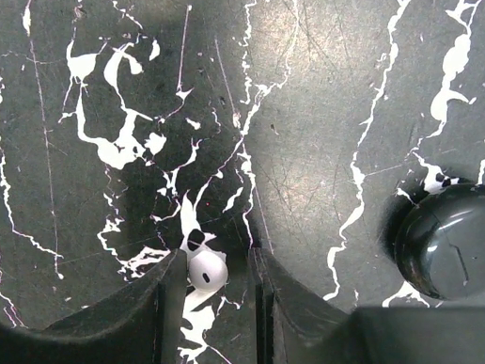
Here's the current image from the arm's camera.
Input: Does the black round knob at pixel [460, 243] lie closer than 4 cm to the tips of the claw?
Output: no
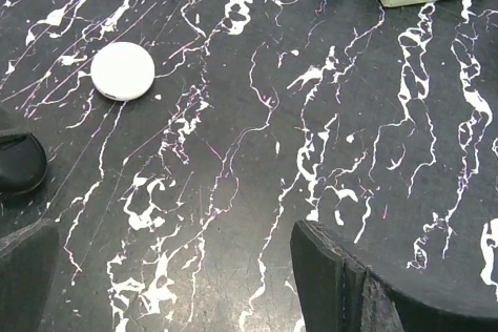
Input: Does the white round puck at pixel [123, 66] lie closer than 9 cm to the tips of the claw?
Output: no
